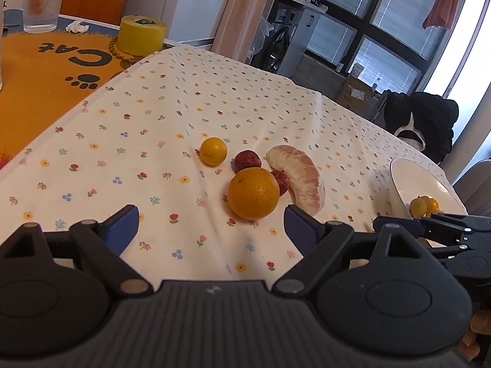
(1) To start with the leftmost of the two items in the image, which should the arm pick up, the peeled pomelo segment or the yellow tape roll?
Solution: the yellow tape roll
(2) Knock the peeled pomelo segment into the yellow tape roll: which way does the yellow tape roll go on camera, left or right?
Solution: left
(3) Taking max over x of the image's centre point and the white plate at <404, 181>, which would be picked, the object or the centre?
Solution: the object
